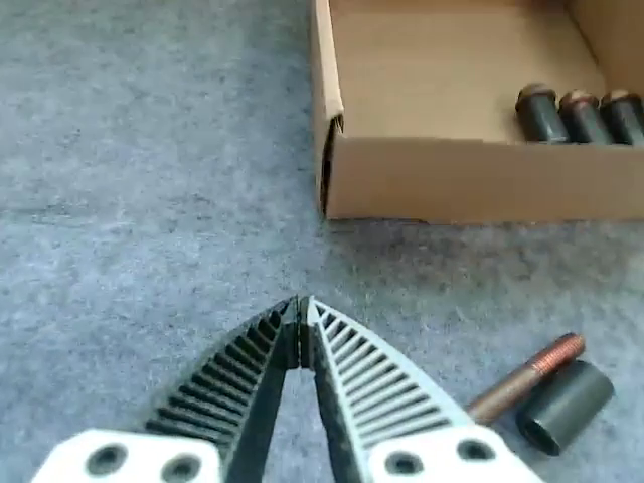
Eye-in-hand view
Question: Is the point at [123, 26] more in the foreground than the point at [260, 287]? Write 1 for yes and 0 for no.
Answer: 0

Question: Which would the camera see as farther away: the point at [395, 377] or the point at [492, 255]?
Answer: It would be the point at [492, 255].

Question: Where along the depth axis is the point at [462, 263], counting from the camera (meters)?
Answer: Approximately 0.201 m.

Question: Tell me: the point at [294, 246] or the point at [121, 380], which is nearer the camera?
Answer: the point at [121, 380]

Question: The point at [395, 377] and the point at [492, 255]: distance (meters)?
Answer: Roughly 0.128 m in a straight line.

